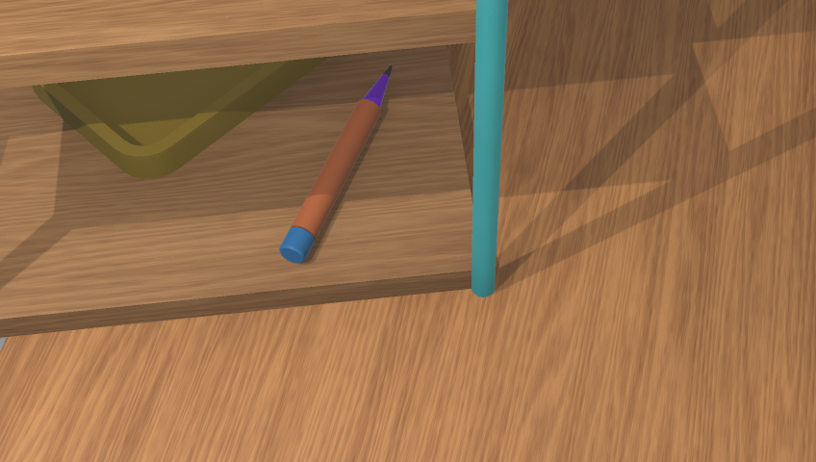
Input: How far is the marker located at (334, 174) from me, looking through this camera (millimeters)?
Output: Around 583 mm.
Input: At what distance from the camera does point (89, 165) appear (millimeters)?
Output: That's 610 mm.
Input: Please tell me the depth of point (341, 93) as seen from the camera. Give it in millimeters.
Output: Approximately 633 mm.
